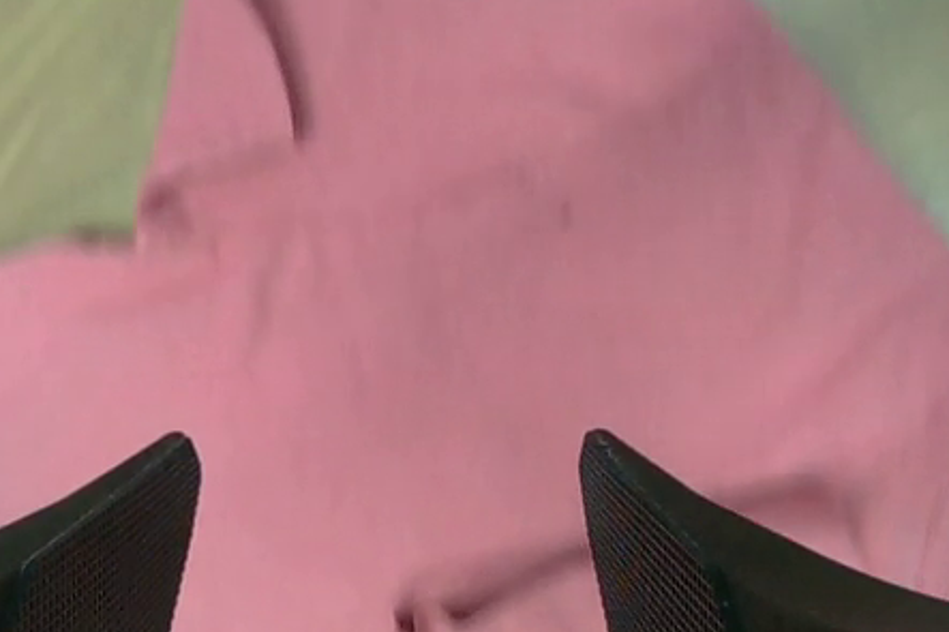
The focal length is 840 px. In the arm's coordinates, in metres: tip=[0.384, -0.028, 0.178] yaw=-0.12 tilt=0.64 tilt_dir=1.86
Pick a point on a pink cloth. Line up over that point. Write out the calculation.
Pink cloth: pixel (504, 187)
Spot straight below the gripper: (528, 267)
Gap right in the image ≈ -0.009 m
Gap up in the image ≈ 0.028 m
Image right, in the arm's axes = (cos(yaw), sin(yaw)) = (cos(-0.12), sin(-0.12)) = (0.993, -0.120)
Image up, in the arm's axes = (-sin(yaw), cos(yaw)) = (0.120, 0.993)
Move = gap right × image right + gap up × image up = -0.009 × (0.993, -0.120) + 0.028 × (0.120, 0.993) = (-0.006, 0.029) m
Goal = tip + move = (0.384, -0.028) + (-0.006, 0.029) = (0.378, 0.001) m
Distance to move = √((-0.006)² + 0.029²) = 0.030 m
Lined up to begin with (within 0.02 m)? 0.030 ≥ 0.02, so no
